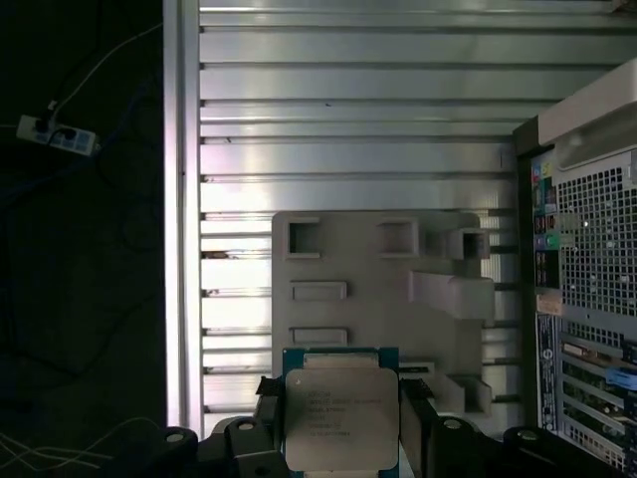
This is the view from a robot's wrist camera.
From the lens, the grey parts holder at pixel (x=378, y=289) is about 40.6 cm away.
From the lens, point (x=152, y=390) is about 120.2 cm away.
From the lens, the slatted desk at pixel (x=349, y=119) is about 41.7 cm away.
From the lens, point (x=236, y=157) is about 41.1 cm away.
